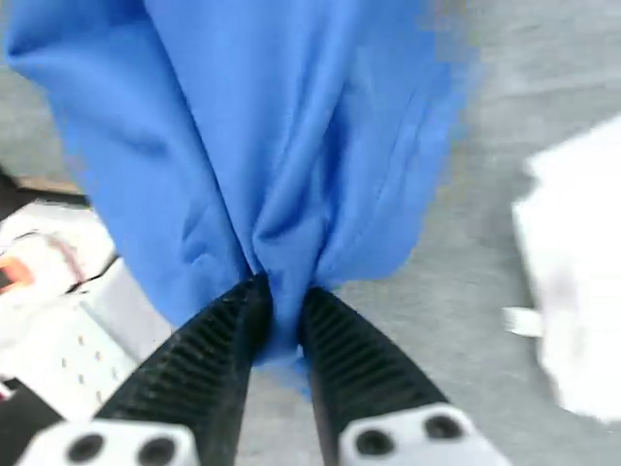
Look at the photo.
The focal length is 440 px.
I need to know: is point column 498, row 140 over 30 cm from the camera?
No.
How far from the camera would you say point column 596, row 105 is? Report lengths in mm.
171
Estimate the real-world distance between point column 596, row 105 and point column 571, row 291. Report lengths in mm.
83
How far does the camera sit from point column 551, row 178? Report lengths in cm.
18.2
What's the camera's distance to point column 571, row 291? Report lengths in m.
0.201
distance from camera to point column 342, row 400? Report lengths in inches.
3.4
